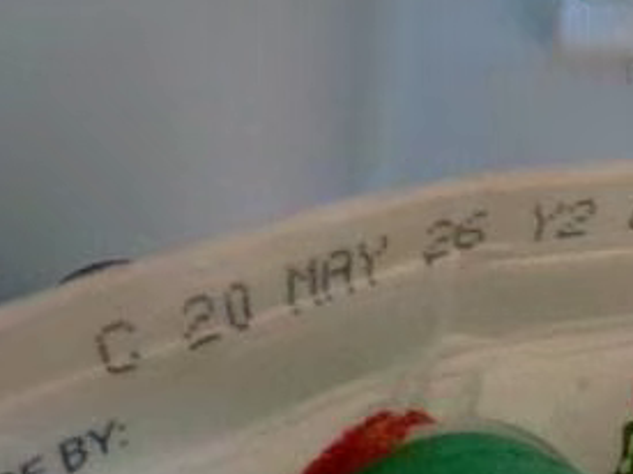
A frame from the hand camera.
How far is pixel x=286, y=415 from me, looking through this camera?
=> The camera is 2.5 in from pixel x=286, y=415.
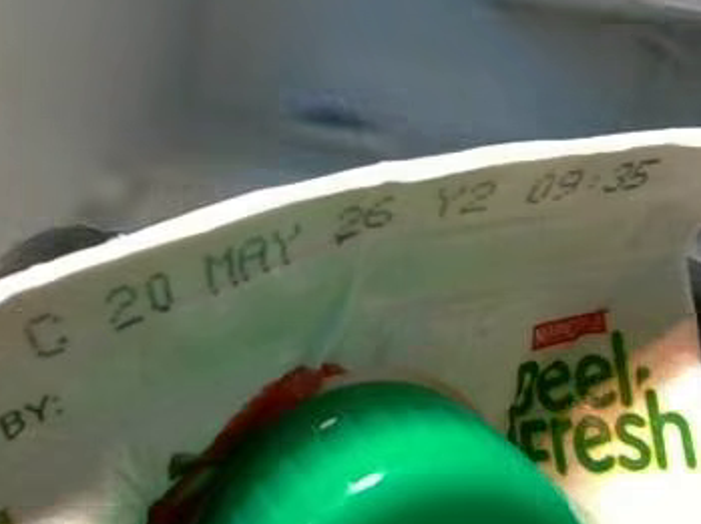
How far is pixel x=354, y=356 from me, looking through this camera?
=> The camera is 2.7 in from pixel x=354, y=356.
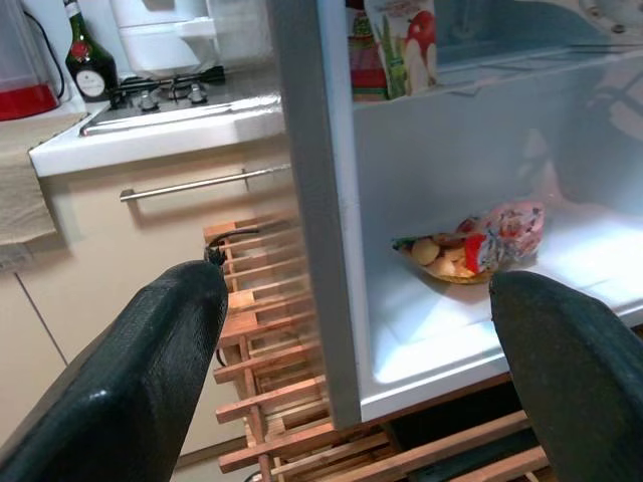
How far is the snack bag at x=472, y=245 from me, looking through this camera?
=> The camera is 14.2 in from the snack bag at x=472, y=245.
